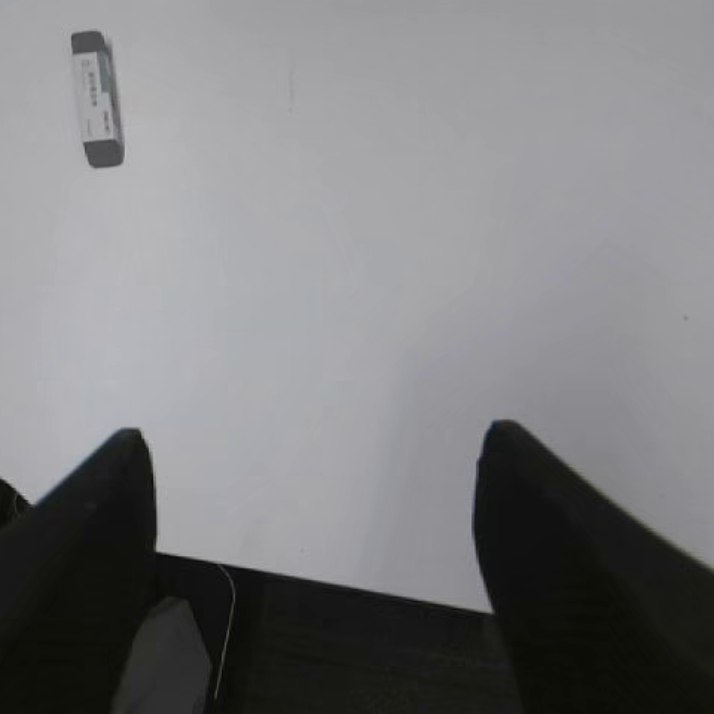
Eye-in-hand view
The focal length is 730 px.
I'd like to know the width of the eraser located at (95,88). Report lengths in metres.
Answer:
0.018 m
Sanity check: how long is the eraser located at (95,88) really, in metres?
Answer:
0.063 m
